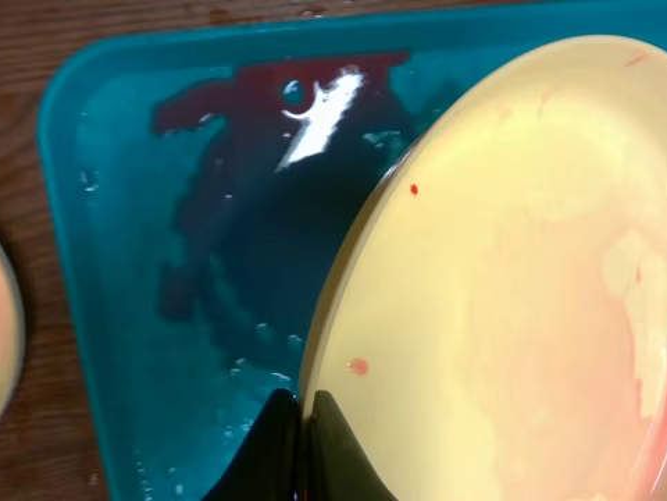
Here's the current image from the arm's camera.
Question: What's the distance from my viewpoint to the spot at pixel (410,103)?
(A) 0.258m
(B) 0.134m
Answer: (A)

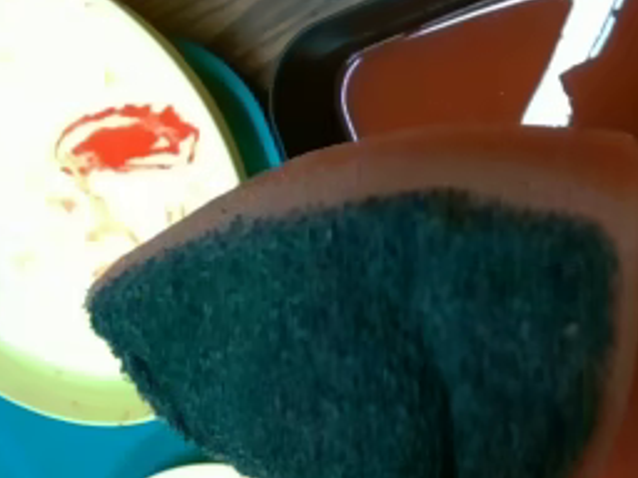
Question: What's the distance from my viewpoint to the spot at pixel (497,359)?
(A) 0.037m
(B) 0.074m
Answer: (B)

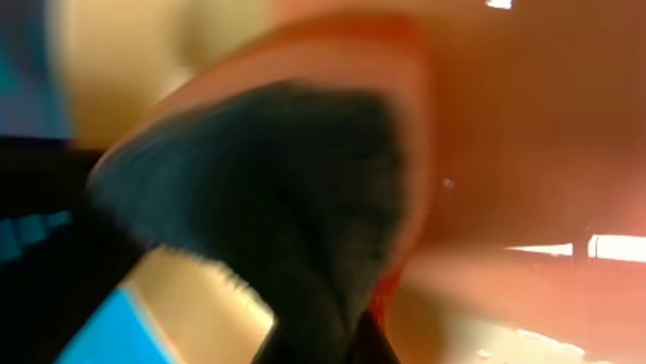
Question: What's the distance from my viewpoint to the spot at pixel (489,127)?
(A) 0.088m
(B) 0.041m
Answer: (A)

